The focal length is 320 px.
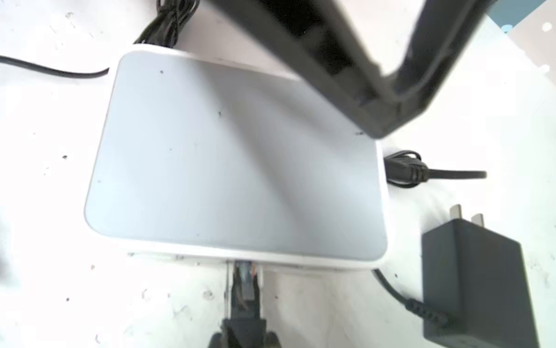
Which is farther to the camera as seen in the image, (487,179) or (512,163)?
(512,163)

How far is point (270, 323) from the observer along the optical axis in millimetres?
121

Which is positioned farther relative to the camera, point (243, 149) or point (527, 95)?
point (527, 95)

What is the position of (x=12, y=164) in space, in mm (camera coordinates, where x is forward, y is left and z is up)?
(100, 92, 3)

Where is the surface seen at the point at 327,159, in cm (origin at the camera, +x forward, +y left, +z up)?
(12.0, -1.7, 0.5)

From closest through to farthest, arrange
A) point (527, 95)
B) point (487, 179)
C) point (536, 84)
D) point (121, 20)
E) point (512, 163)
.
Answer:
1. point (121, 20)
2. point (487, 179)
3. point (512, 163)
4. point (527, 95)
5. point (536, 84)

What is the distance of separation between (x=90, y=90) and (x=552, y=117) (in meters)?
0.39

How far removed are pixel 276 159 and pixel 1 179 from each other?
3.67 inches

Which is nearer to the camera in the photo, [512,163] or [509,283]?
[509,283]

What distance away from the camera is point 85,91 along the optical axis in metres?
0.12

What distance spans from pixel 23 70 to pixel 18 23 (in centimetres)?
2.4

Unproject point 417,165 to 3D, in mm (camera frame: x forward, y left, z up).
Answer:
(181, -74, 5)

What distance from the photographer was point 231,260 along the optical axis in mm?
98

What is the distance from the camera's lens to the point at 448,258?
153 mm

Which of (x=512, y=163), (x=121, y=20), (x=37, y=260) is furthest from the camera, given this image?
(x=512, y=163)

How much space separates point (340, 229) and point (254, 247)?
0.03 m

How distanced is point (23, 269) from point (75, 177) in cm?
3.2

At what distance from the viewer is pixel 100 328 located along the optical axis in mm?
95

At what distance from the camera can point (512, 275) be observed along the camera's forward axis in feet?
0.50

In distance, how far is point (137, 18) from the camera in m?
0.15

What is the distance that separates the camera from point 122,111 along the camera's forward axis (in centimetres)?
10.1

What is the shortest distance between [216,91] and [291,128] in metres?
0.03

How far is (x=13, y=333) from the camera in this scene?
84 mm
